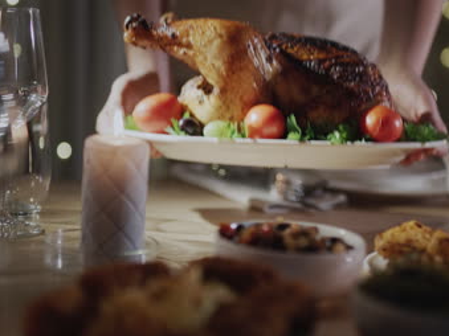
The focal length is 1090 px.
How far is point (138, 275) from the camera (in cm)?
81.7
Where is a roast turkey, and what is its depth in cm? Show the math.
Position in the image: (262, 70)
Edge pixels: (125, 39), (390, 99)
Size in the image = sqrt((390 - 125)^2 + (99 - 39)^2) = 272 px
Actual size: about 33.3 cm
Depth = focal length * actual size / size in the image = 1090 * 33.3 / 272 = 133.4 cm
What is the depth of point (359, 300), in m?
0.808
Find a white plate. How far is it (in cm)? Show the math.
Position in the image: (282, 151)
Edge pixels: (123, 132), (444, 148)
Size in the image = sqrt((444 - 123)^2 + (148 - 132)^2) = 321 px
Actual size: about 34.9 cm
Depth = focal length * actual size / size in the image = 1090 * 34.9 / 321 = 118.5 cm
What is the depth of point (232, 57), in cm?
132.0
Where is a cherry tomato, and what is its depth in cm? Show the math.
Position in the image: (156, 113)
Edge pixels: (134, 121), (179, 102)
Size in the image = sqrt((179 - 134)^2 + (121 - 102)^2) = 49 px
Actual size: about 5.8 cm
Depth = focal length * actual size / size in the image = 1090 * 5.8 / 49 = 129.0 cm
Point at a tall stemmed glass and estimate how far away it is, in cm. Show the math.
Position in the image: (4, 90)
Edge pixels: (4, 236), (7, 8)
Size in the image = sqrt((7 - 4)^2 + (236 - 8)^2) = 228 px
Actual size: about 22.2 cm
Depth = focal length * actual size / size in the image = 1090 * 22.2 / 228 = 106.1 cm
